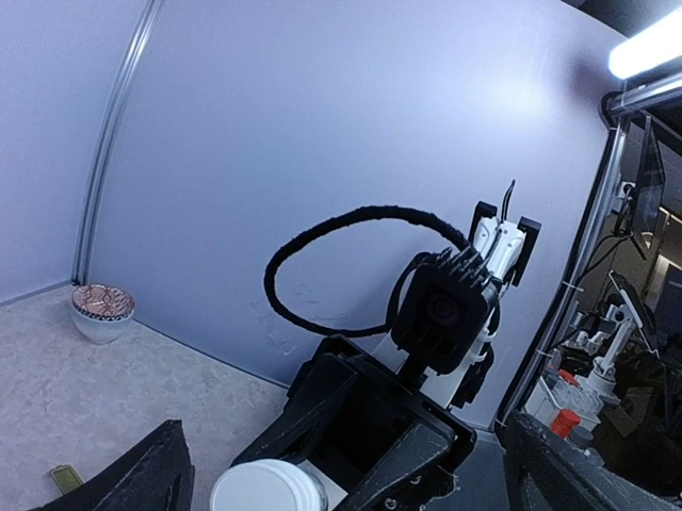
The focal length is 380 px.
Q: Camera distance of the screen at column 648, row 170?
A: 48.8 cm
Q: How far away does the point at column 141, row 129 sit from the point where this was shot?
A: 70.6 cm
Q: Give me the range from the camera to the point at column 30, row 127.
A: 48.5 cm
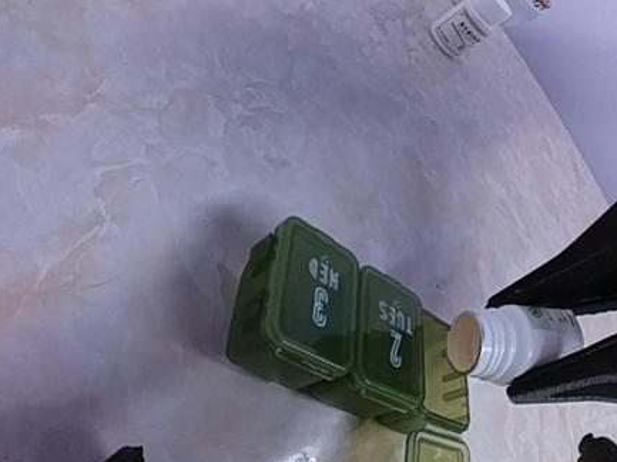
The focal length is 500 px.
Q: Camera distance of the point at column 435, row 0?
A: 41.7 cm
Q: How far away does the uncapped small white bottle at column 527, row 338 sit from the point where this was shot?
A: 15.2 cm
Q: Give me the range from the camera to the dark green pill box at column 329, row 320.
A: 13.3 cm
